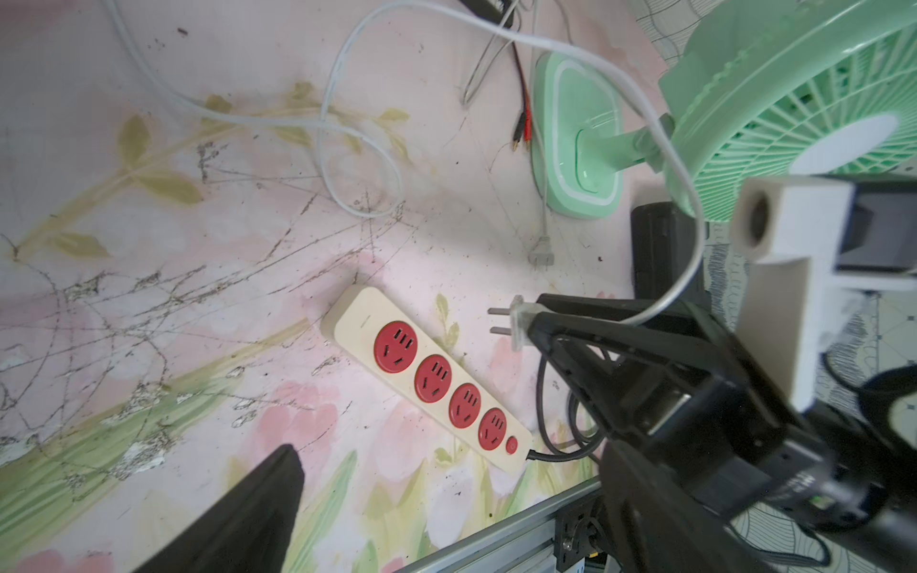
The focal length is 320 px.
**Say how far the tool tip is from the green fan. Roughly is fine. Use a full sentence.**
From the fingertips, the distance to the green fan comes to 30 cm.

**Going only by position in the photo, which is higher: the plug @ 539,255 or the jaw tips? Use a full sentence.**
The plug @ 539,255 is higher in the photo.

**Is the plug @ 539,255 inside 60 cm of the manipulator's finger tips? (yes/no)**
Yes.

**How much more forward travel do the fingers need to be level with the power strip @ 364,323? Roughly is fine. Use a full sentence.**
Only counting the approach direction, the power strip @ 364,323 is forward of the fingertip plane by 13 cm.

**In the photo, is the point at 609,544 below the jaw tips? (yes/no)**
Yes.

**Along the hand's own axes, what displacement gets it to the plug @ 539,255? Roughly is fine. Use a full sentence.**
In the end effector's own frame, reaching the plug @ 539,255 takes a move of 10 cm to the right, 6 cm down and 29 cm forward.

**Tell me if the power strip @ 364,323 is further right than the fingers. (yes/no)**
No.

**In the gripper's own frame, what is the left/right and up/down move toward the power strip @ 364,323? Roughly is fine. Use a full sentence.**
To center the power strip @ 364,323 on the tool axis, the gripper moves 6 cm to the left and 4 cm down.

